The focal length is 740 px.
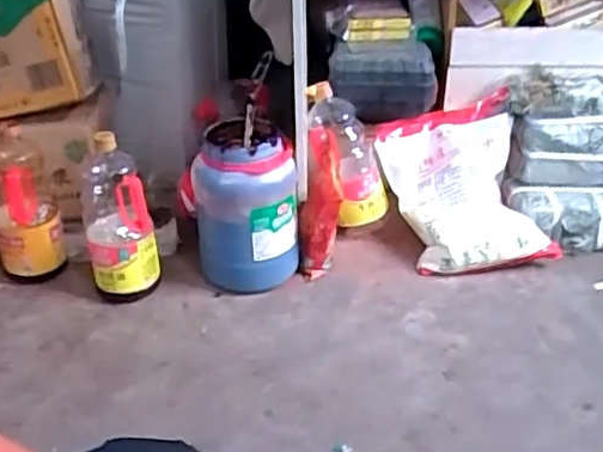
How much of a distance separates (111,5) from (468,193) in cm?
71.6

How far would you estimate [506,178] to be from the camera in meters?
1.344

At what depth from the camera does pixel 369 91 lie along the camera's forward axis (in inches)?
53.50

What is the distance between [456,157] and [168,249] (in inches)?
21.64

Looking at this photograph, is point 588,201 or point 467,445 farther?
point 588,201

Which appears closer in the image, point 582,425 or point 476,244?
point 582,425

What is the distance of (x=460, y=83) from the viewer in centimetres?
139.0

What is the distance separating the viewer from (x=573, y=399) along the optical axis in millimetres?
1054

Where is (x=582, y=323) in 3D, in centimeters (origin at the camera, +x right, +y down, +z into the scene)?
(44.2, 15.4, 118.0)

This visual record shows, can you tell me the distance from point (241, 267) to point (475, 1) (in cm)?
63.9

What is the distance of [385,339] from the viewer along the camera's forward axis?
1.109 meters

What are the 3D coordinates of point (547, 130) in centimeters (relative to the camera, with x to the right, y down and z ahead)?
(43.0, -16.6, 130.8)

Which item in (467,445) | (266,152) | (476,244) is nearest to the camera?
(467,445)

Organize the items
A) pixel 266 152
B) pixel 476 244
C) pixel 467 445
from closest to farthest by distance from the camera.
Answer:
pixel 467 445 < pixel 266 152 < pixel 476 244

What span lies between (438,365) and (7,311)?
69.5 cm

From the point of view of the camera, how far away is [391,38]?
1.392m

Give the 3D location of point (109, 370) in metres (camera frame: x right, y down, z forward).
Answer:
(-0.292, 0.219, 1.124)

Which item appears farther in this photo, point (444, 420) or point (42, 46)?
point (42, 46)

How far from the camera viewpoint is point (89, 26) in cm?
137.9

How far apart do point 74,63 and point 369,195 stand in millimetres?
566

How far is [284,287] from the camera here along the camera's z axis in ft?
4.124

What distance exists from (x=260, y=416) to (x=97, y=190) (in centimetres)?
44.0

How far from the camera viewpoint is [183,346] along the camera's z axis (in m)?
1.143
